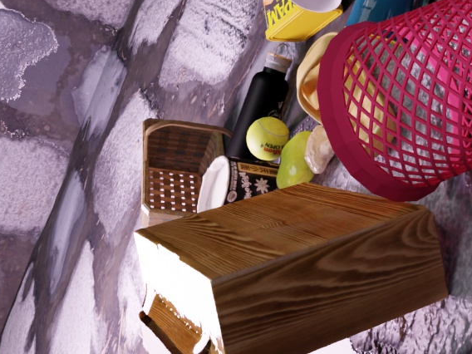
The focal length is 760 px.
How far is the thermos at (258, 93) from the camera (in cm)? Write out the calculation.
Opposite edges: (287, 42), (243, 159)
True size across the line of sight ≈ 19.9 cm
Size in the image = √((287 − 243)² + (159 − 42)²) = 125 px
Depth = focal length × true size / size in the image = 760 × 19.9 / 125 = 121.0 cm
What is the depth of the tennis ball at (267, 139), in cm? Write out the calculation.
Opposite edges: (267, 116), (267, 161)
True size across the line of sight ≈ 6.8 cm
Size in the image = 161 − 116 = 45 px
Depth = focal length × true size / size in the image = 760 × 6.8 / 45 = 114.8 cm
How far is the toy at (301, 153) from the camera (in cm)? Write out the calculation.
Opposite edges: (276, 176), (334, 152)
True size across the line of sight ≈ 8.5 cm
Size in the image = √((334 − 276)² + (176 − 152)²) = 63 px
Depth = focal length × true size / size in the image = 760 × 8.5 / 63 = 102.5 cm
